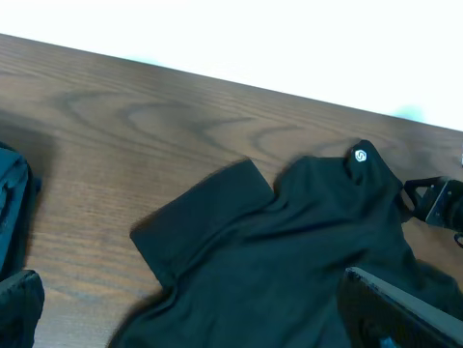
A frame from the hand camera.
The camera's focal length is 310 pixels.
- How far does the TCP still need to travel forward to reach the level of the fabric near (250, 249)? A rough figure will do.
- To be level with the fabric near (250, 249), the gripper must still advance 27 centimeters.
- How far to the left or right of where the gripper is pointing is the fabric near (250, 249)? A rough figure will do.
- Taken left-right from the claw, the fabric near (250, 249) is located 8 centimeters to the right.
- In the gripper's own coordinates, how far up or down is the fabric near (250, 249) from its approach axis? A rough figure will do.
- The up/down move of the end effector in its own frame that lines it up with the fabric near (250, 249) is 21 centimeters down.
